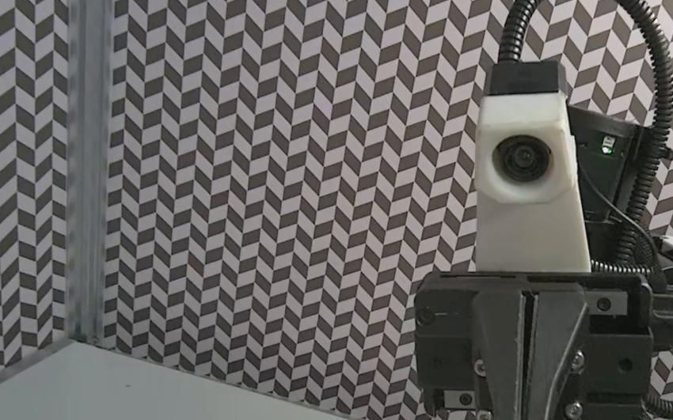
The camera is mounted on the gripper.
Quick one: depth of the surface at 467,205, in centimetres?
Approximately 72.5 centimetres.
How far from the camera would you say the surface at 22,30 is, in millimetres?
It's roughly 752 millimetres from the lens.
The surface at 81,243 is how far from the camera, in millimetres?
884 millimetres.
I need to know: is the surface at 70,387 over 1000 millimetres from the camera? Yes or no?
No.
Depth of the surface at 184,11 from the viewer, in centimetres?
Depth: 79.4 centimetres.
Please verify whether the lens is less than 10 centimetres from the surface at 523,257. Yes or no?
No.
